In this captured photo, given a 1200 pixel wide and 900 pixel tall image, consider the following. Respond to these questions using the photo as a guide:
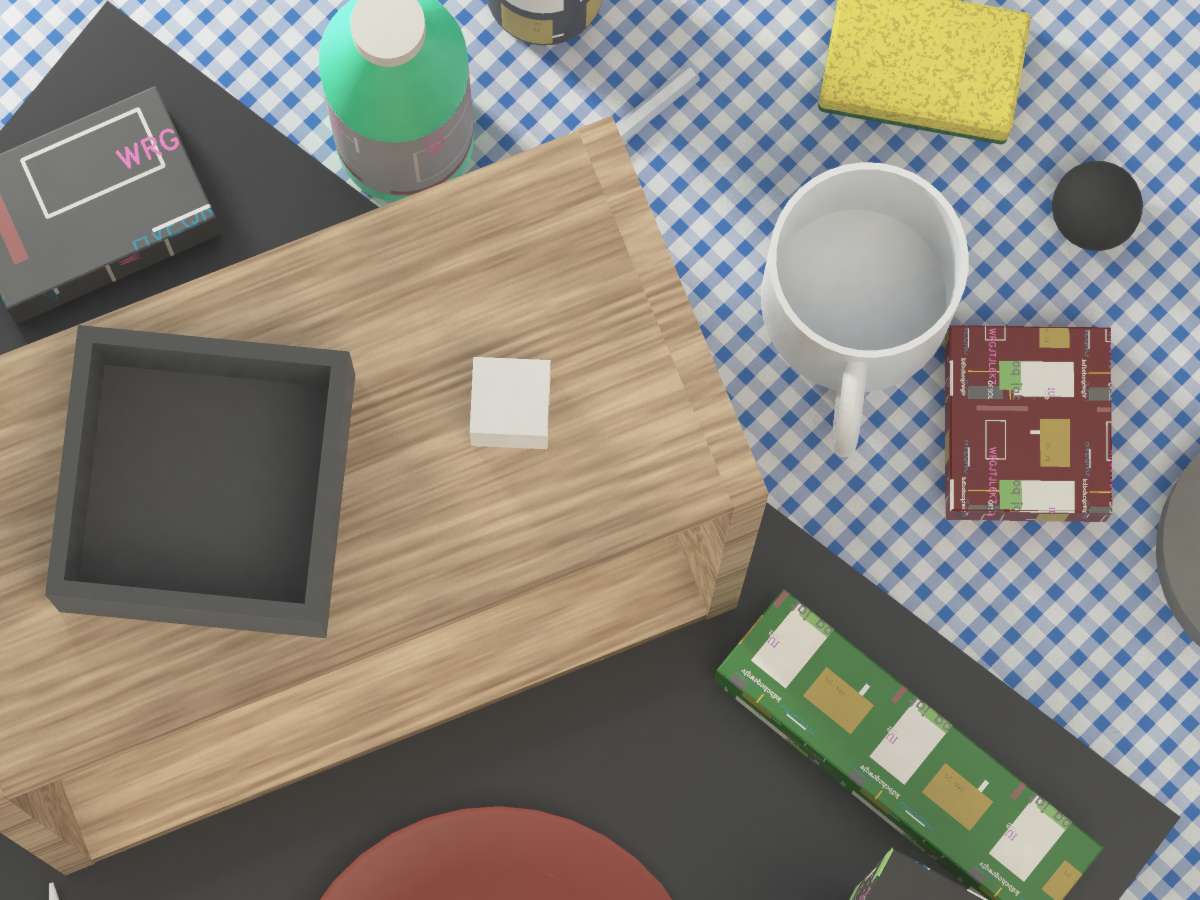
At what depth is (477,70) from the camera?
1.930 metres

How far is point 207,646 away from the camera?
1.574 m

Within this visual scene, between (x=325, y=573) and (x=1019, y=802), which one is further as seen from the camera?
(x=1019, y=802)

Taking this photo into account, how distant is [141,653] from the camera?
1.573 metres

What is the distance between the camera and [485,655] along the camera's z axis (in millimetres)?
1868

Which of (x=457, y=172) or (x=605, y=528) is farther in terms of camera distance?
(x=457, y=172)

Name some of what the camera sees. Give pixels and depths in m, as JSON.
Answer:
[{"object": "cube", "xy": [510, 403], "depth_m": 1.562}]

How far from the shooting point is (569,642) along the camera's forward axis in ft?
6.133

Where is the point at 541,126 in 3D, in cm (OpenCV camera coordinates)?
(-2.6, -14.4, 192.6)

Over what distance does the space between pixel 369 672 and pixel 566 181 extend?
0.338 m

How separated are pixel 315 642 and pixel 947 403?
418mm

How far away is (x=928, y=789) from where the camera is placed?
1.834 metres

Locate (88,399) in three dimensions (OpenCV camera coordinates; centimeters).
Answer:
(-18.4, -1.8, 155.2)

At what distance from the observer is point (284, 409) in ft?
5.204

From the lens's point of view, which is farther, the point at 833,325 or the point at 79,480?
the point at 833,325

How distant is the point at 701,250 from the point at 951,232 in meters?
0.125

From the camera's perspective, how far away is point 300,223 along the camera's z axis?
191.5cm

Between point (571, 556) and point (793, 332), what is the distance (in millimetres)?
294
